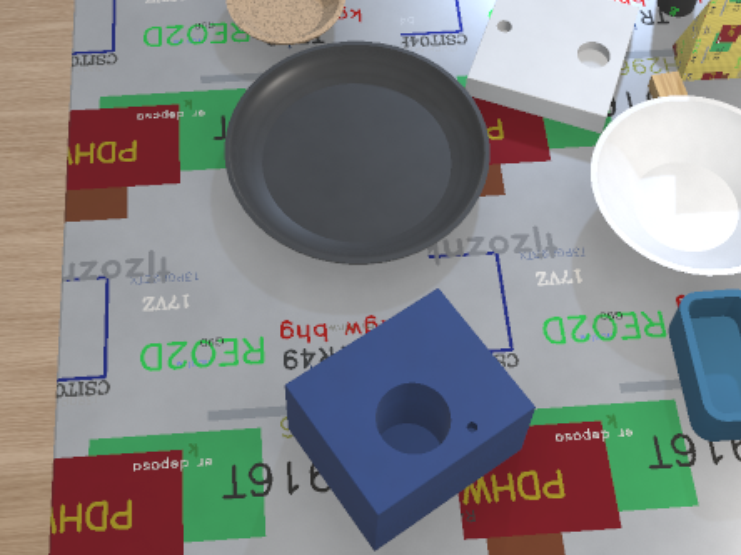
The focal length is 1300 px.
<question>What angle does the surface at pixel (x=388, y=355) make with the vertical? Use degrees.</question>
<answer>90 degrees</answer>
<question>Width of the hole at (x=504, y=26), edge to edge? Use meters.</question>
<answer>0.013m</answer>
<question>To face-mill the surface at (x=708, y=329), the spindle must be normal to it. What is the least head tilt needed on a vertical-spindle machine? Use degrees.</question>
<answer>0 degrees</answer>
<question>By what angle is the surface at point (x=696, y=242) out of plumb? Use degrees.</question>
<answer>88 degrees</answer>
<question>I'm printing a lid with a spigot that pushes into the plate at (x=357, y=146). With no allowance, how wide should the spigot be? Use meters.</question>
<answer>0.199m</answer>
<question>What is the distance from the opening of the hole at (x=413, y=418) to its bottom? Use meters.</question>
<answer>0.072m</answer>
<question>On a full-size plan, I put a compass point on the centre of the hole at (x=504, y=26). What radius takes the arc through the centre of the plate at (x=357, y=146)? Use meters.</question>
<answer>0.170m</answer>
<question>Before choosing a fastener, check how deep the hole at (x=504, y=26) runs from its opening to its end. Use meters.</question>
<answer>0.012m</answer>
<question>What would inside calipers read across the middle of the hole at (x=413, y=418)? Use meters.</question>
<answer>0.048m</answer>
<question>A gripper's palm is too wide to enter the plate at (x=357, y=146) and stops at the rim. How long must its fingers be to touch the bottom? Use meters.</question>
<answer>0.020m</answer>
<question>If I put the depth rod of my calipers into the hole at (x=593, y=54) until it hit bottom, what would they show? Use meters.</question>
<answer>0.010m</answer>
